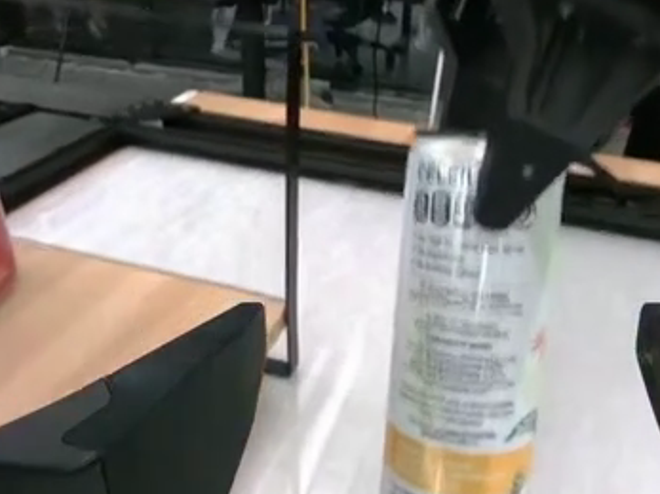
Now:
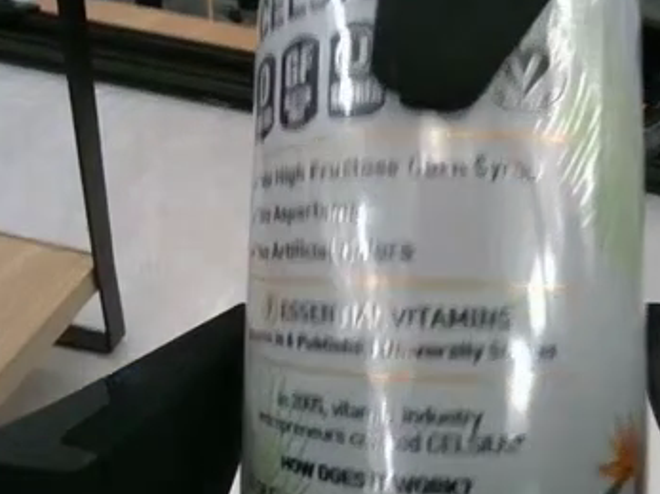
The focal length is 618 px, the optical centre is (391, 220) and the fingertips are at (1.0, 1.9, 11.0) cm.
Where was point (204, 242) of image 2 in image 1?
[345, 294]
